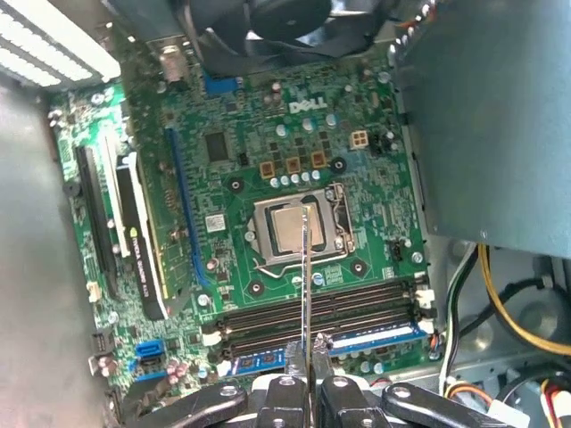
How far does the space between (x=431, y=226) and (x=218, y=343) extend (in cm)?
17.6

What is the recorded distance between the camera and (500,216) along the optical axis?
0.570 feet

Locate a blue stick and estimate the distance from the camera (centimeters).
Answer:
(357,341), 23.7 centimeters

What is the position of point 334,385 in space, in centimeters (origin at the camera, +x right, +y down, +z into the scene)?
(1.4, 4.8, 10.1)

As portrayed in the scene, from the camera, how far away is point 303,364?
124mm

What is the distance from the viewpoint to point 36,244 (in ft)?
0.714

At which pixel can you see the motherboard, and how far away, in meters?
(267,117), 0.254 meters

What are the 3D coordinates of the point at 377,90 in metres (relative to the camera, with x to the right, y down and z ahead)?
(0.068, -0.093, 0.255)

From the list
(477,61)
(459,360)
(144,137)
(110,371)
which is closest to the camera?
(477,61)

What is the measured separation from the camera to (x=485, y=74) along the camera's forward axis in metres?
0.164

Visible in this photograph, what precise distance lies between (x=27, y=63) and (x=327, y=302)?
24.1cm

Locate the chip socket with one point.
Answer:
[299,226]

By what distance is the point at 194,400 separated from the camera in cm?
9.1

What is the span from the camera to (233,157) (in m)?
0.254

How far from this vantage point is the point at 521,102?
0.144 m

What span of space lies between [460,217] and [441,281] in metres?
0.074

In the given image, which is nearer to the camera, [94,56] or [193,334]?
[94,56]

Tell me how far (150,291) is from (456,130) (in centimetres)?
19.0

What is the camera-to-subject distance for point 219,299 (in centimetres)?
25.6

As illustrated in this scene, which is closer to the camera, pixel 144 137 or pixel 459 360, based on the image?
pixel 144 137
